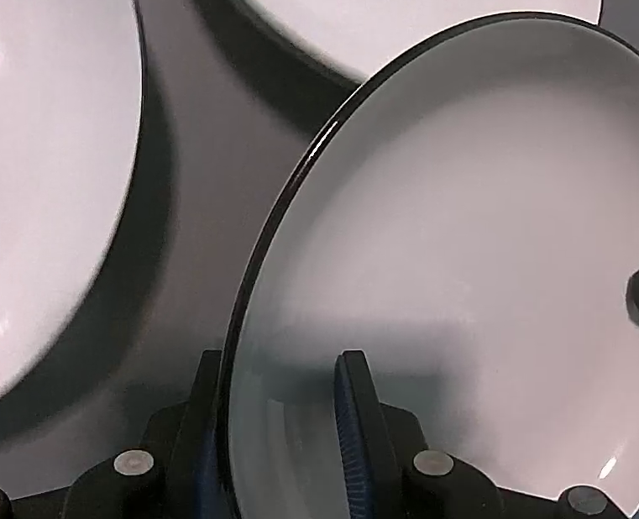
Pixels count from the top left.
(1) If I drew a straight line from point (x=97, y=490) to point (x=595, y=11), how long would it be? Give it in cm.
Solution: 21.5cm
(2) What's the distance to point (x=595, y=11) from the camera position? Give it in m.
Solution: 0.164m
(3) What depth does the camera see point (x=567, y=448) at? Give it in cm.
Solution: 15.7cm
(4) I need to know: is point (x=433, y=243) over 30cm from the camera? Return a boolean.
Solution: false
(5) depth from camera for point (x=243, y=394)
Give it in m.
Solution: 0.109m
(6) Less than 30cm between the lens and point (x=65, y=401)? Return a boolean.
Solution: true
